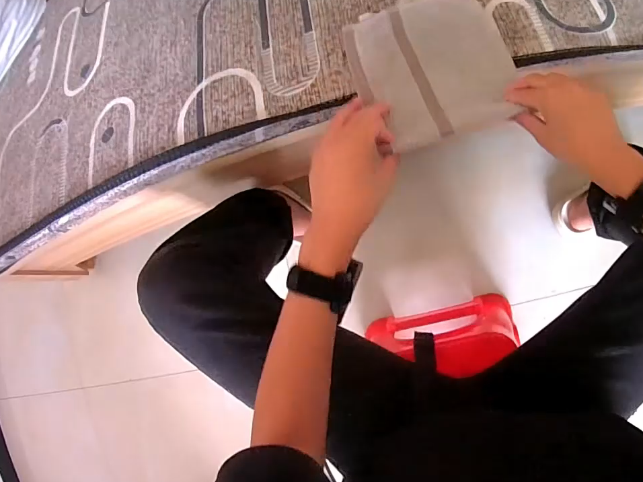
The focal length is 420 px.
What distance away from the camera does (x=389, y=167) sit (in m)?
0.390

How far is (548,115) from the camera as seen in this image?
315 mm

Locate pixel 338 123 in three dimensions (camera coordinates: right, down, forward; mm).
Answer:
(13, -114, 394)

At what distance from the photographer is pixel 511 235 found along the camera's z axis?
2.544ft

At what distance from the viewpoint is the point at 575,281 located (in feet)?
2.386

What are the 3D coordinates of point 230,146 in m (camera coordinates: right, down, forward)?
(-0.118, -0.120, 0.510)

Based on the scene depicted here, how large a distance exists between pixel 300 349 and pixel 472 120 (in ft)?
0.931

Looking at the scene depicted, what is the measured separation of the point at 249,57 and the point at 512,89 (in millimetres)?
333

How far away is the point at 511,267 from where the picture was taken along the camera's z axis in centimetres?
77.6

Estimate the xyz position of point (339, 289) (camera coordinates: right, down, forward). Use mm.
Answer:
(15, 42, 362)

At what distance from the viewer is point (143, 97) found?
1.824ft

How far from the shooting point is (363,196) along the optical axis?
36.1 cm

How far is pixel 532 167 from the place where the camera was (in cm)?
75.2

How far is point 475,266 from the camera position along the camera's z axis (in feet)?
2.602

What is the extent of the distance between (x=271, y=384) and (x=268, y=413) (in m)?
0.026
